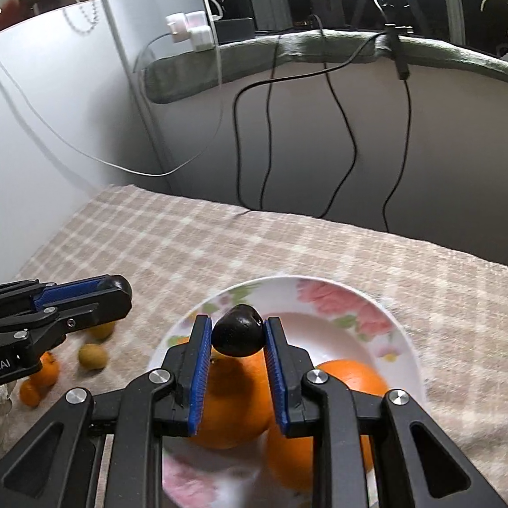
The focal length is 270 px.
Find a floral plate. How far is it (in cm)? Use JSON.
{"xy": [404, 353], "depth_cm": 13.7}
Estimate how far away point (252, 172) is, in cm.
46.0
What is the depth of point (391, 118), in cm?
27.1
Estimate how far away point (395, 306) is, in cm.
19.3
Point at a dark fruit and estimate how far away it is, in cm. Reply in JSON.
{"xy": [237, 336], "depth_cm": 10.8}
